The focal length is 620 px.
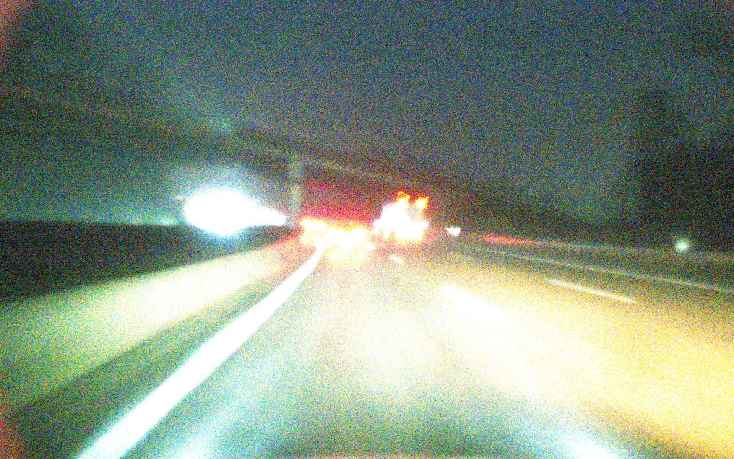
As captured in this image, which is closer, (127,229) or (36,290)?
(36,290)

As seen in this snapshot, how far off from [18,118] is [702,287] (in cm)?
3238

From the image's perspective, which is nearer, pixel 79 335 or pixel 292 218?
pixel 79 335

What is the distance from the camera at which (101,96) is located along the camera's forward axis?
3675 cm

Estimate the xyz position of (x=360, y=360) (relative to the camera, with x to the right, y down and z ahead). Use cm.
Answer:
(-15, 148, 716)

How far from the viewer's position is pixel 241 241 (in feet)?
63.0

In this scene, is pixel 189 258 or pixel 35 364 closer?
pixel 35 364

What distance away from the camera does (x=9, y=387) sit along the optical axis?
5098 mm

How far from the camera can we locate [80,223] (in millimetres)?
10453

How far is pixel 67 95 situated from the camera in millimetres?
33155

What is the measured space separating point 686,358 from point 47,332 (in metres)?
7.19

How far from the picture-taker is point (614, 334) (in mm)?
9143

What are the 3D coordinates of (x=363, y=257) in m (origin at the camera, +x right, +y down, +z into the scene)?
(-0.53, 1.72, 35.58)

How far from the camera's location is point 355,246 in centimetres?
3543

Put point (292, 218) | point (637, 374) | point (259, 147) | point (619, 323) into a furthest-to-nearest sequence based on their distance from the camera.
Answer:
point (292, 218), point (259, 147), point (619, 323), point (637, 374)

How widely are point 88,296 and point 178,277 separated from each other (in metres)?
3.52

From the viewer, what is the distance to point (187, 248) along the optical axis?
12.9 m

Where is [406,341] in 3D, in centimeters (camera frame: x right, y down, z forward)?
(46, 151, 847)

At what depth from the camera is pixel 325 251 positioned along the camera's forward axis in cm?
3533

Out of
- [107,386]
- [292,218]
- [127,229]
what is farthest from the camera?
[292,218]

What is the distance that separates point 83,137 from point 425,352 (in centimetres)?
3380

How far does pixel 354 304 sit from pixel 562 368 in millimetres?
6151

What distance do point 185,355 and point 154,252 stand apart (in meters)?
3.71
